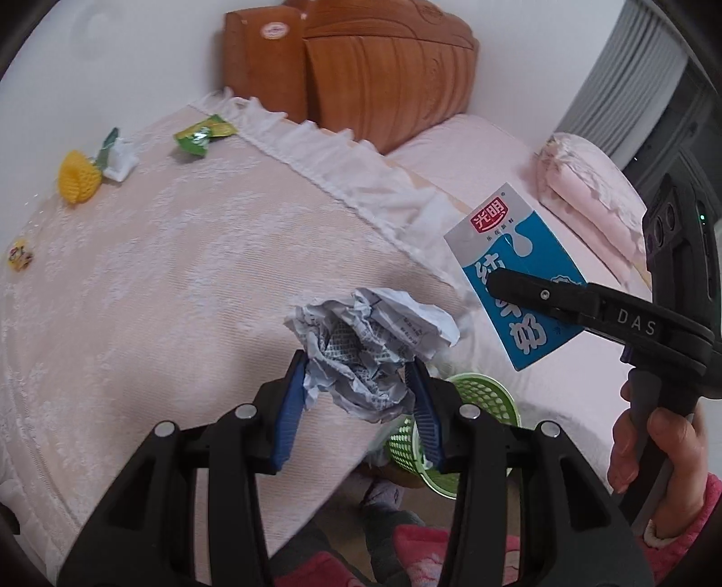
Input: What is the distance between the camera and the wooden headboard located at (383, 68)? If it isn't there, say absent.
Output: 558mm
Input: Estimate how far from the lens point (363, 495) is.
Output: 814mm
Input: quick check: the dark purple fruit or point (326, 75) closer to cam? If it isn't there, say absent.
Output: absent
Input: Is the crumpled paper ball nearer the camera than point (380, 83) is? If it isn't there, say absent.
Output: yes
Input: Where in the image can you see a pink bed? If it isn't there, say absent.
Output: (474, 158)
